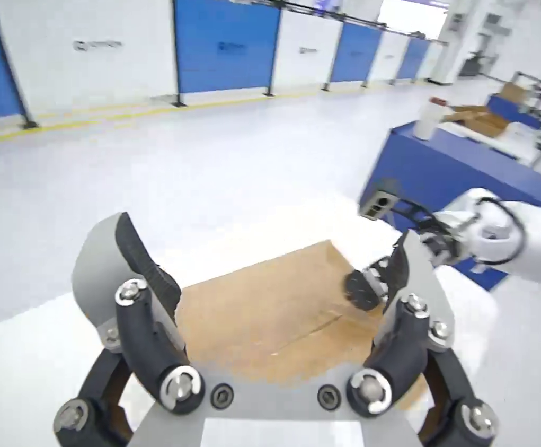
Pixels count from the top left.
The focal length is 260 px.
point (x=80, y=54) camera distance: 7 ft
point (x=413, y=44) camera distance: 16 ft
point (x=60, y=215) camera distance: 5 ft
